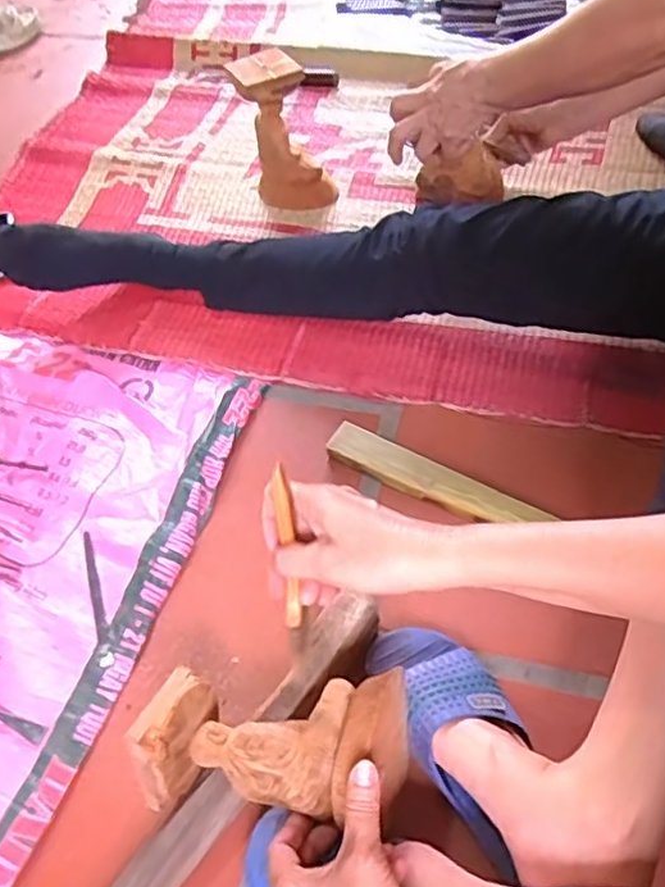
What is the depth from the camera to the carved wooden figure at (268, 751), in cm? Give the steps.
Edge pixels: (127, 745), (408, 745)
Actual span across the line of sight ≈ 19.1 cm
Span in the image = 408 - 127 = 281 px
Focal length ≈ 730 px
Distance from the camera = focal length * actual span / span in the image = 730 * 19.1 / 281 = 49.6 cm
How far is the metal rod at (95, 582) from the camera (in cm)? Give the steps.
Edge pixels: (86, 531), (104, 643)
Actual span across the line of sight ≈ 10.5 cm
Span in the image = sqrt((104 - 86)^2 + (643 - 531)^2) = 113 px
Distance from the camera = focal length * actual span / span in the image = 730 * 10.5 / 113 = 67.8 cm
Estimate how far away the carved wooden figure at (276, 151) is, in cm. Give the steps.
Edge pixels: (258, 52), (303, 212)
Actual span across the line of sight ≈ 22.1 cm
Span in the image = sqrt((303 - 258)^2 + (212 - 52)^2) = 166 px
Distance from the camera = focal length * actual span / span in the image = 730 * 22.1 / 166 = 97.2 cm
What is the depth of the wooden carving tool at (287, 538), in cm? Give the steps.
Edge pixels: (277, 464), (301, 653)
Actual span across the line of sight ≈ 12.6 cm
Span in the image = sqrt((301 - 277)^2 + (653 - 464)^2) = 191 px
Distance from the camera = focal length * actual span / span in the image = 730 * 12.6 / 191 = 48.2 cm
